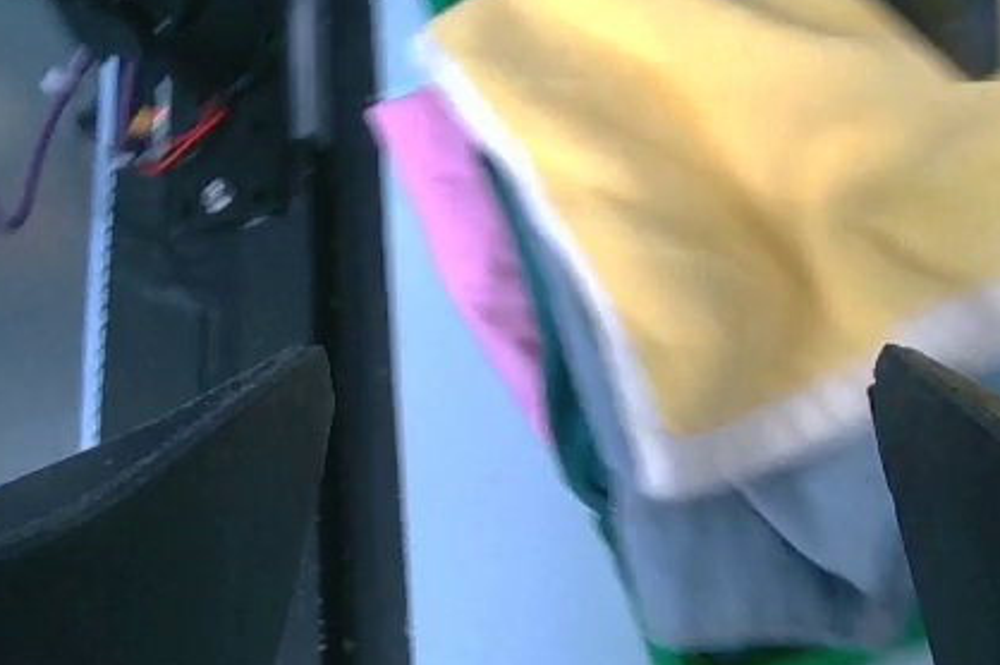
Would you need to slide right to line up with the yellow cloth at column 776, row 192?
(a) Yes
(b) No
(a)
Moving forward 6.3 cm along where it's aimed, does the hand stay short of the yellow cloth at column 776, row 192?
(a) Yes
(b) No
(a)
